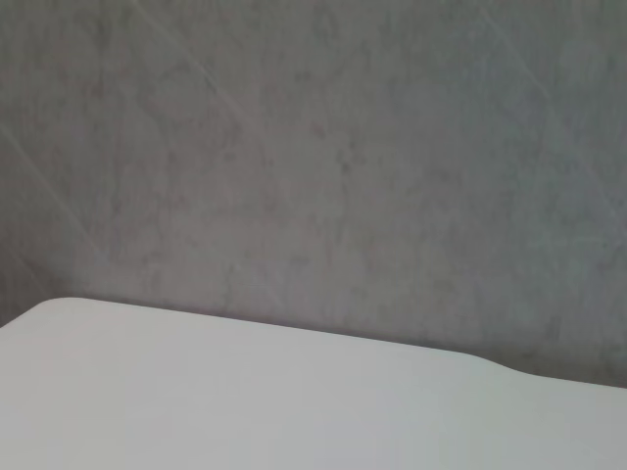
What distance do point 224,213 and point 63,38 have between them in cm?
21.3

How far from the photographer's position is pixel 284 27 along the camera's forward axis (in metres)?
0.51

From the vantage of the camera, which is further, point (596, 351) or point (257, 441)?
point (596, 351)

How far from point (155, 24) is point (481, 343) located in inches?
16.07

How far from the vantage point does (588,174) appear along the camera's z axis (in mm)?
499

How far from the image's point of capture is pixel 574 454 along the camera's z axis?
41.0 cm

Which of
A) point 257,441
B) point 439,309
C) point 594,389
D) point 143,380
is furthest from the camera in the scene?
point 439,309

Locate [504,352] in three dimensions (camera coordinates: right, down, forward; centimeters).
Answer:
(18.0, 10.5, 55.0)

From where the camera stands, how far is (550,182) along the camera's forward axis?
50.5cm

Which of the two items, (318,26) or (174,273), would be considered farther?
(174,273)

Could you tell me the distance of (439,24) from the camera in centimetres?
48.4

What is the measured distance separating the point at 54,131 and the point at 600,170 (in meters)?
0.48

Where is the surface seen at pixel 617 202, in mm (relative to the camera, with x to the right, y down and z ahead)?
(259, -30, 502)

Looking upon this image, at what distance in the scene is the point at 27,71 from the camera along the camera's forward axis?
55.5 centimetres

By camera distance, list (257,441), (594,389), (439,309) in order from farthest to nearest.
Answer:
(439,309) > (594,389) > (257,441)

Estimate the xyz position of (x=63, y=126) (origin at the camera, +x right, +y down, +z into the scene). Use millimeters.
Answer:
(-227, -103, 561)

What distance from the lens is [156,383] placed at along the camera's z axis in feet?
1.47

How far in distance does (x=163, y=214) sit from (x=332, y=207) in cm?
16.1

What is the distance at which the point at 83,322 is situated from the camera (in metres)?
0.54

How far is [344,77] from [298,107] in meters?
0.05

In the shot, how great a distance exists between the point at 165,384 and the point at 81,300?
189mm

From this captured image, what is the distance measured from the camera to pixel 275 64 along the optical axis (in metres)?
0.52

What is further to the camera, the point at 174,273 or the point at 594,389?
the point at 174,273
